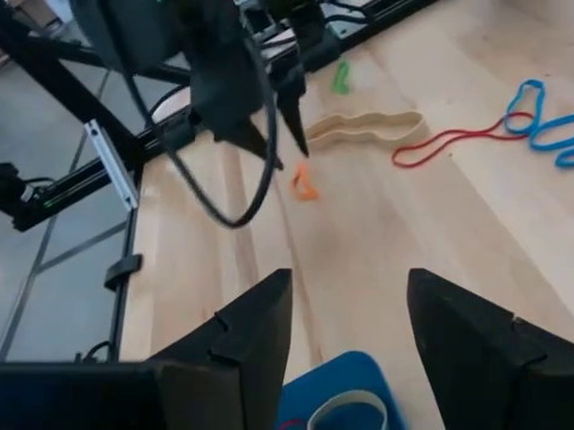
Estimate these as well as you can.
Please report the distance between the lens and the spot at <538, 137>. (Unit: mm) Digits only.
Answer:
351
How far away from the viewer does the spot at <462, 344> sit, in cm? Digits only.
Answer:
7.3
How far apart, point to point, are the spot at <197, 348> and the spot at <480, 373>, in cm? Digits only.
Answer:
4.9
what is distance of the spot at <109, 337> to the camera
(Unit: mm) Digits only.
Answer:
468
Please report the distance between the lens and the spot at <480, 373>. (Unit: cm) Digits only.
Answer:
6.7
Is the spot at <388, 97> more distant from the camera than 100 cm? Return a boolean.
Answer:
false
